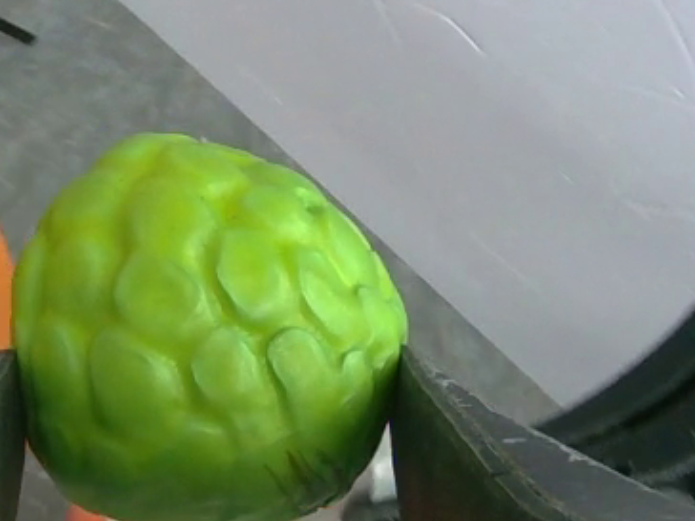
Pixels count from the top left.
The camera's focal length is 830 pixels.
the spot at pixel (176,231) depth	5.0 inches
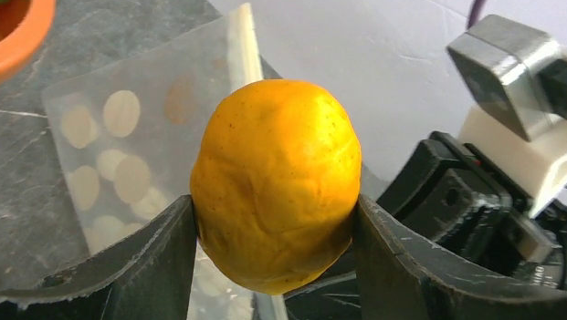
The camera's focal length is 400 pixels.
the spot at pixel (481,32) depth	6.3 inches
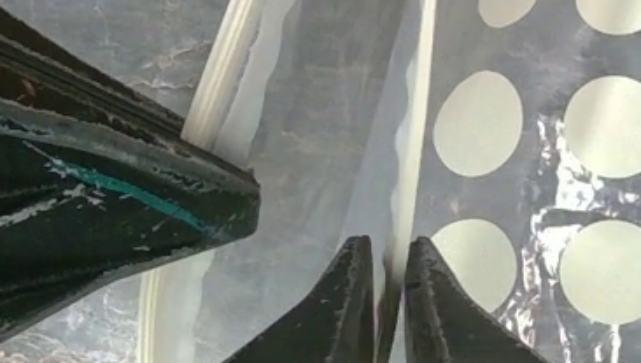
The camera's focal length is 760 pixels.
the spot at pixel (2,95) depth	3.9 inches
